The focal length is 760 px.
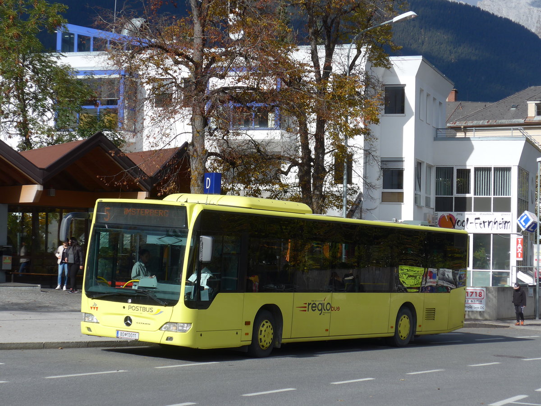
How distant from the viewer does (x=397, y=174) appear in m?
39.9

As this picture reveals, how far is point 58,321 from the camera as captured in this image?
672 inches

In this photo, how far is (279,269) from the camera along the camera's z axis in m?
14.2

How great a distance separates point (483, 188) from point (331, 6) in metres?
19.9

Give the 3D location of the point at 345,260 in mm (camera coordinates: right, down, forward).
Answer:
(1569, 1218, 15875)

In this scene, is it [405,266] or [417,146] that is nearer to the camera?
[405,266]

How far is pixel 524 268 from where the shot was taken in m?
35.5

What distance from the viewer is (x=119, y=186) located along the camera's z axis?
26.4 m

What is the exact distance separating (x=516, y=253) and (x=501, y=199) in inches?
403

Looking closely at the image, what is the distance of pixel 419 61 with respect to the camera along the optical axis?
3975cm

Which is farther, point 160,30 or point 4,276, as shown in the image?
point 4,276

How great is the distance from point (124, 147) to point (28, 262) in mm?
17016

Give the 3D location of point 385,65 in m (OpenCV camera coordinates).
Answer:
(4.38, -5.23, 28.69)

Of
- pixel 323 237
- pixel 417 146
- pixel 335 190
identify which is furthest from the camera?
pixel 417 146

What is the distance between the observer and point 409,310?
18.1 metres

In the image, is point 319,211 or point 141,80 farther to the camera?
point 319,211

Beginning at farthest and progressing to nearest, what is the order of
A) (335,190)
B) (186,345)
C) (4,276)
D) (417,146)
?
(417,146)
(335,190)
(4,276)
(186,345)

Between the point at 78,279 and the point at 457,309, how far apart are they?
527 inches

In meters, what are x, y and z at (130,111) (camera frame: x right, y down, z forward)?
(-3.90, -2.55, 21.12)

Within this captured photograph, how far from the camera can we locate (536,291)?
31766 mm

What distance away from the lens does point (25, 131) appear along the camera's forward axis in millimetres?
34750

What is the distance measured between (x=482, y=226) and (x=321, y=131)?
1954 cm

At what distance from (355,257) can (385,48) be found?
14971 millimetres
